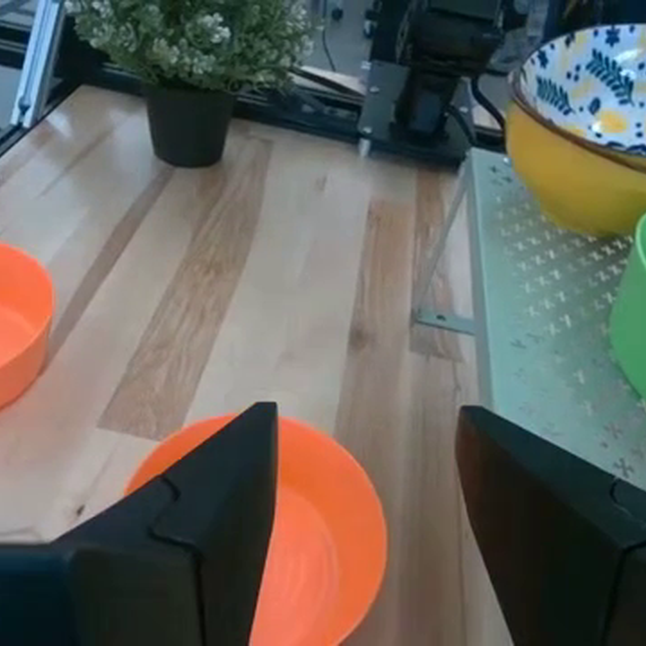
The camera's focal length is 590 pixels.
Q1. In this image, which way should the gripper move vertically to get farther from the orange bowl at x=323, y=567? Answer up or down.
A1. Up.

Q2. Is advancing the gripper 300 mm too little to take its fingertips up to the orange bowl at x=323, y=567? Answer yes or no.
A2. No.

